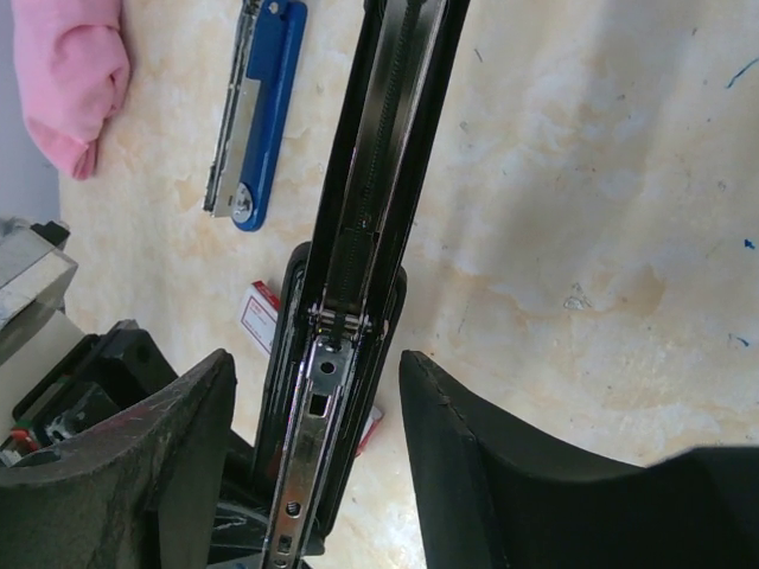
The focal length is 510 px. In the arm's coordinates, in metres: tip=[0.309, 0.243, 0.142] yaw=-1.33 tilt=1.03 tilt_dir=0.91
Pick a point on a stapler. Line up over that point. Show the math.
Stapler: pixel (261, 42)
Going straight down, the gripper lands at: (320, 358)
Offset right in the image ≈ -0.151 m
Offset up in the image ≈ 0.144 m
Image right, in the arm's axes = (cos(yaw), sin(yaw)) = (cos(-1.33), sin(-1.33)) = (0.238, -0.971)
Image up, in the arm's axes = (-sin(yaw), cos(yaw)) = (0.971, 0.238)
Move = offset right × image right + offset up × image up = -0.151 × (0.238, -0.971) + 0.144 × (0.971, 0.238) = (0.104, 0.181) m
Target = tip + move = (0.309, 0.243) + (0.104, 0.181) = (0.413, 0.424) m
Length of the move = √(0.104² + 0.181²) = 0.209 m
Lined up already (within 0.02 m)? 0.209 ≥ 0.02, so no
